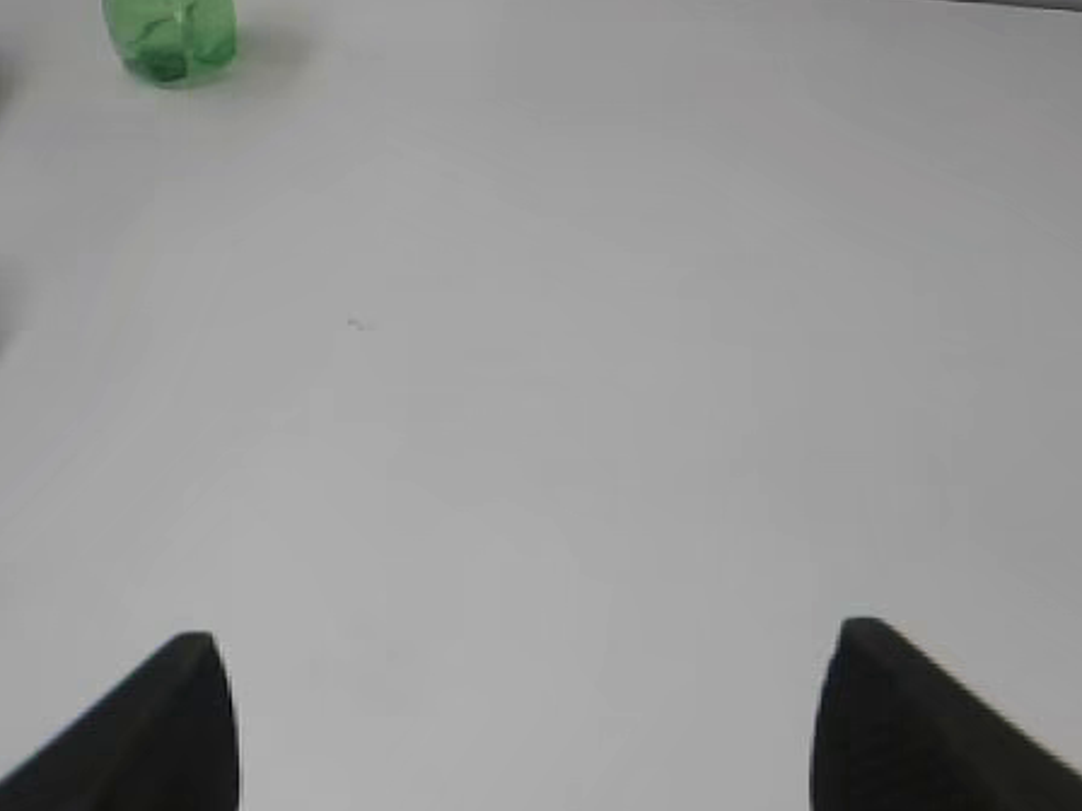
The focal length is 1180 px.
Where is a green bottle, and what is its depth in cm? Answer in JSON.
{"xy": [167, 3], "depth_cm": 53.9}
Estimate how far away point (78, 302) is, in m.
0.469
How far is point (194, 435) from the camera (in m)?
0.426
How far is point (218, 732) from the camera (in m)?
0.113
